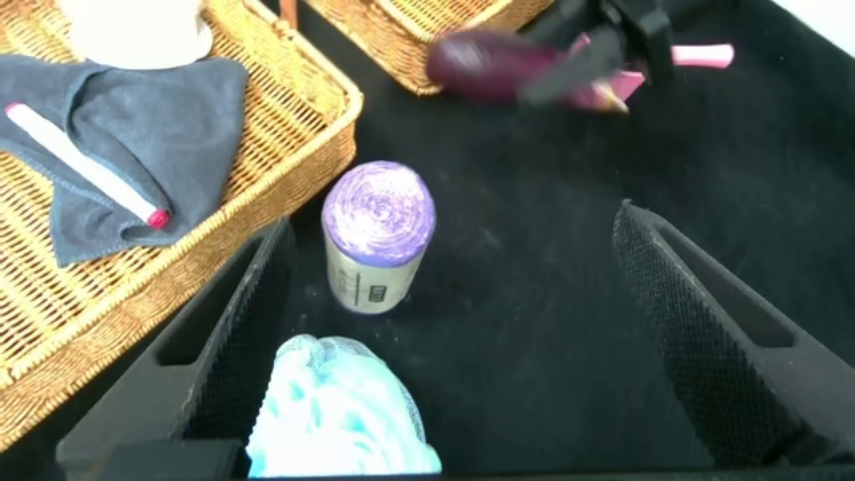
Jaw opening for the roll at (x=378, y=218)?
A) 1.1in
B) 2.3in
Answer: B
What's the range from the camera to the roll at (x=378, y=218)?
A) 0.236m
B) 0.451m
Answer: A
